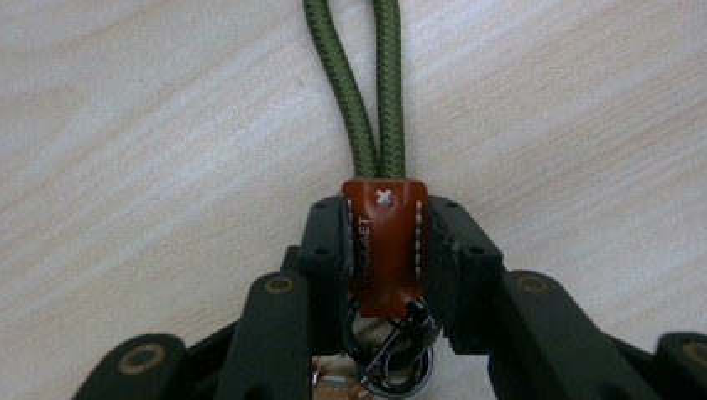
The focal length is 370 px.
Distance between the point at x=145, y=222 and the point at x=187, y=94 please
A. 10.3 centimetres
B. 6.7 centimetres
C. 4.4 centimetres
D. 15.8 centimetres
C. 4.4 centimetres
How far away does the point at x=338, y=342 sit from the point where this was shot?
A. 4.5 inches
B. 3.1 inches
B. 3.1 inches
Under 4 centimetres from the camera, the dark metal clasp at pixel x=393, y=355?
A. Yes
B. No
B. No
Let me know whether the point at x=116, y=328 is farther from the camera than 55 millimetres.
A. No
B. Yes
B. Yes
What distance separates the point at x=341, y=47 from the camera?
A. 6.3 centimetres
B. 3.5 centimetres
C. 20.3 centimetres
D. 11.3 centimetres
D. 11.3 centimetres
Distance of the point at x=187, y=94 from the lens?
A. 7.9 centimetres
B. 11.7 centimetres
B. 11.7 centimetres
